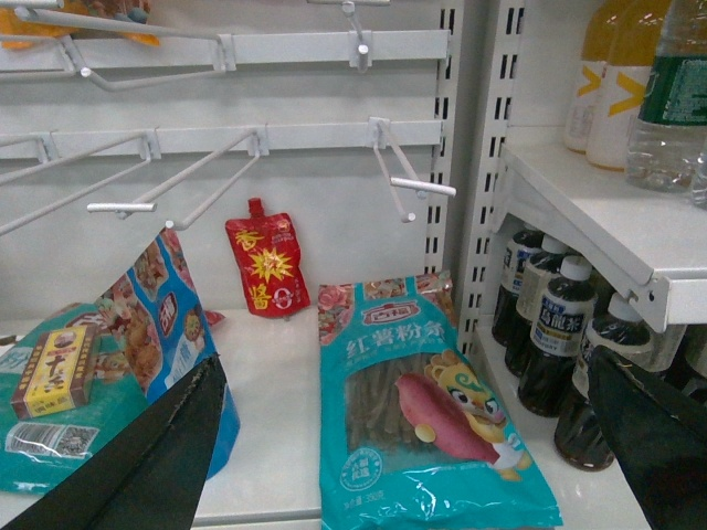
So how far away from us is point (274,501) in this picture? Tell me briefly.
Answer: Looks like 0.410 m.
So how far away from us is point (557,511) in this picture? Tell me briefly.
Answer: Looks like 0.367 m.
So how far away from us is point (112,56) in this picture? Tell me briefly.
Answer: Looks like 0.484 m.
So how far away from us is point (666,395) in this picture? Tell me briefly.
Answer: Looks like 0.081 m.
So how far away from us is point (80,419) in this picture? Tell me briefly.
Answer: Looks like 0.428 m.
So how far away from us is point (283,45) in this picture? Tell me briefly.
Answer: Looks like 0.490 m.
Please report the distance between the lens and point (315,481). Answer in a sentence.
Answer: It's about 0.426 m away.
